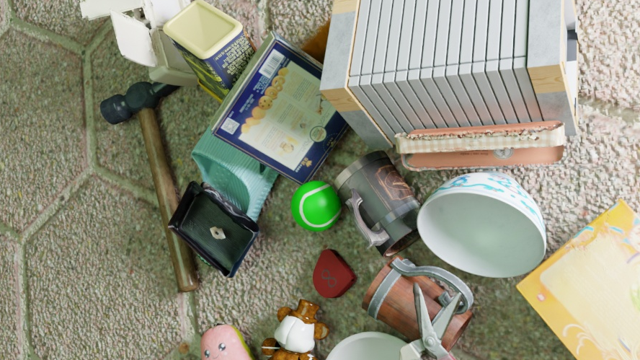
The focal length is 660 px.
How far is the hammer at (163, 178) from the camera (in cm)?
97.1
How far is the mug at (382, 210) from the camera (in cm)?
79.5
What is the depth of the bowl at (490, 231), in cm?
74.9
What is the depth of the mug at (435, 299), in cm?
77.3
